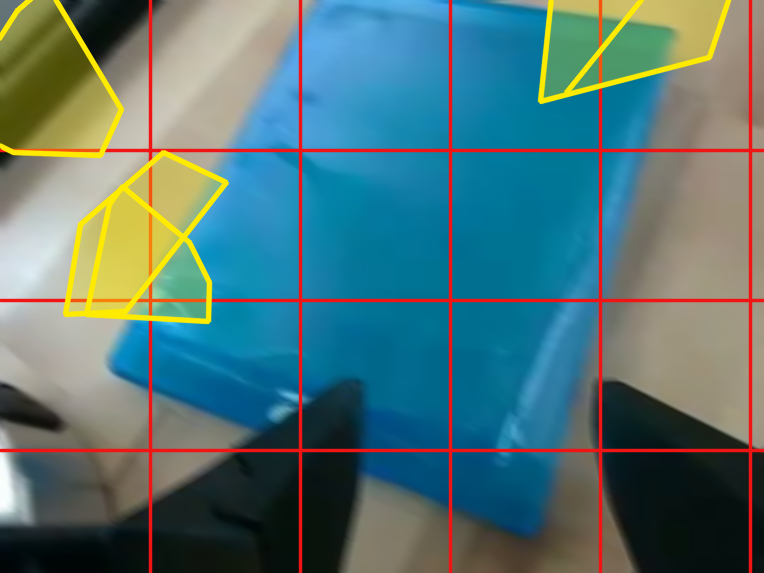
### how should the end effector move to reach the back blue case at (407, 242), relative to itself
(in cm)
Roughly 1.7 cm left, 1.0 cm up and 8.4 cm forward.

